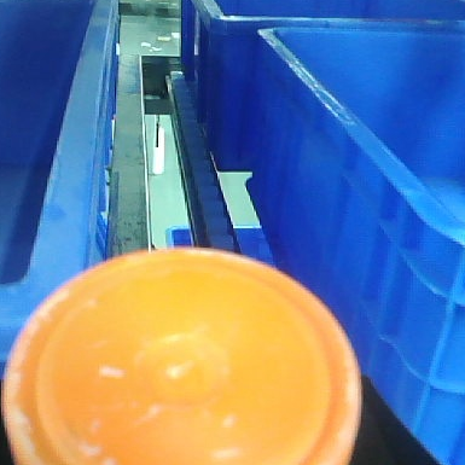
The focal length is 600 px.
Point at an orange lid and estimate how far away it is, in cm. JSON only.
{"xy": [181, 375], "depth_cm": 8.3}
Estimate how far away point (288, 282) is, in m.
0.10
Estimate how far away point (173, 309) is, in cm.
9.1
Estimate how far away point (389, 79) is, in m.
0.59
